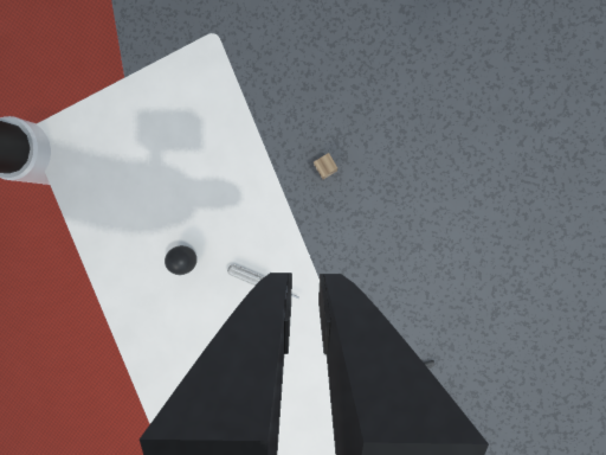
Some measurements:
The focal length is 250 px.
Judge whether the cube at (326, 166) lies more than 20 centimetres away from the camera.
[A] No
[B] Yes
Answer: B
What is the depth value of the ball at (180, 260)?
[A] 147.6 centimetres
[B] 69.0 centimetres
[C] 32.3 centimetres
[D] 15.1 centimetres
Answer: C
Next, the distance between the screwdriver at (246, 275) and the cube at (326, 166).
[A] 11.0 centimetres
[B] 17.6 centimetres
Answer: B
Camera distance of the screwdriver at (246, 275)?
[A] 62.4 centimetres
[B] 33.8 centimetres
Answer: B
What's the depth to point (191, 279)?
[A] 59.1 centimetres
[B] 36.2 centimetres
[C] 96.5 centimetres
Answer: B
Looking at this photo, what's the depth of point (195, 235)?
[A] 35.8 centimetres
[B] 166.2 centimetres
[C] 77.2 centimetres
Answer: A
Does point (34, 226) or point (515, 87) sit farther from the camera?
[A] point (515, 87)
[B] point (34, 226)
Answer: B
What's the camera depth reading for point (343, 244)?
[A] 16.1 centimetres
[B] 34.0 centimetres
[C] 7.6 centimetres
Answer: B
